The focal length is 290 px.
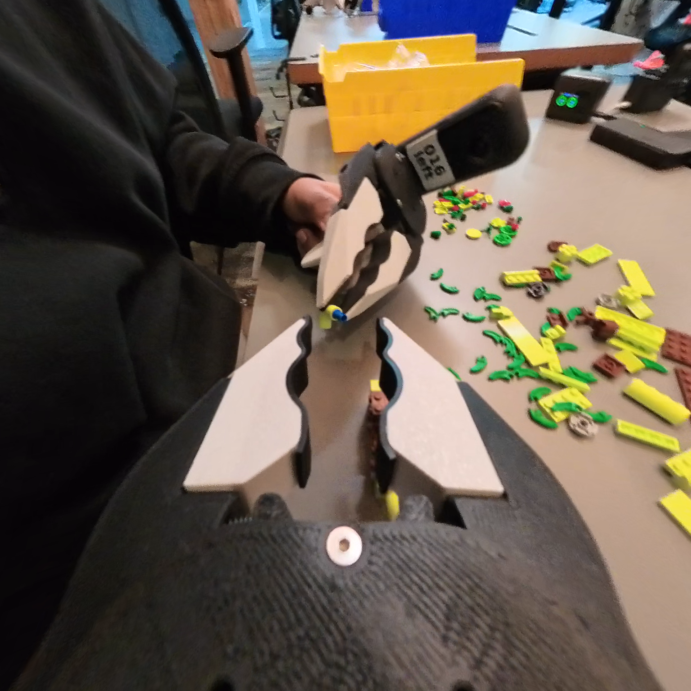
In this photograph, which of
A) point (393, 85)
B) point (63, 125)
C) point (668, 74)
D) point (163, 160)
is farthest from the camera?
point (668, 74)

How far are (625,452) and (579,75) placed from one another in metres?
0.64

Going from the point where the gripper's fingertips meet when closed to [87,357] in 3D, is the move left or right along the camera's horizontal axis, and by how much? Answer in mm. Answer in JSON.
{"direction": "left", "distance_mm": 129}

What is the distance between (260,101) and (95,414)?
1.35 meters

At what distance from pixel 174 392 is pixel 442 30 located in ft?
3.08

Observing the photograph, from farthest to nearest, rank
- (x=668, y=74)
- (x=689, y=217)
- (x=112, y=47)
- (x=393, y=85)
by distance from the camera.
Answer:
(x=668, y=74), (x=393, y=85), (x=689, y=217), (x=112, y=47)

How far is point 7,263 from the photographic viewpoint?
13.4cm

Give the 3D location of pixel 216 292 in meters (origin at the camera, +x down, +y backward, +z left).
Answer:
(-0.046, -0.253, 0.112)

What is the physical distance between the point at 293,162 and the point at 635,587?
58.1cm

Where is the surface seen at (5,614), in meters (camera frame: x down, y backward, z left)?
(0.125, -0.135, 0.158)

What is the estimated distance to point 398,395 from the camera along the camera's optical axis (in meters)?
0.09

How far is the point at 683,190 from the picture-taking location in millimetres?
370

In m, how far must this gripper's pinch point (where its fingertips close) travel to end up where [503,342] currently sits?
0.16

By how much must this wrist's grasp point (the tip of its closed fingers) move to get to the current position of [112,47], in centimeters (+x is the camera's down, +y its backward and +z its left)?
(-20.3, -5.9, 17.0)

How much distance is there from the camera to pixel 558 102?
20.37 inches

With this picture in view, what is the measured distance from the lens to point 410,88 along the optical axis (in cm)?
41.5

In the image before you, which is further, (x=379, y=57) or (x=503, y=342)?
(x=379, y=57)

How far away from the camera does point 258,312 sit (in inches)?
10.79

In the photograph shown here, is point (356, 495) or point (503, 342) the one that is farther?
point (503, 342)

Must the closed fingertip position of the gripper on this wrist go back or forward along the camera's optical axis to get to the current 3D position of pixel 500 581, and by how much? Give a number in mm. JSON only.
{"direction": "back", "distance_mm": 107}

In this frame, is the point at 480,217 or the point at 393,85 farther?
the point at 393,85

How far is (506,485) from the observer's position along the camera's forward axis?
6.3cm

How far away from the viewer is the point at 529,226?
0.34 meters

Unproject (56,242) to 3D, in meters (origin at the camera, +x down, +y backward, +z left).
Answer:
(-0.056, -0.158, 0.158)

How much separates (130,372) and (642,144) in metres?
0.67

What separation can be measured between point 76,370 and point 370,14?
4.978ft

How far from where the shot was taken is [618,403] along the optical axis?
0.21 m
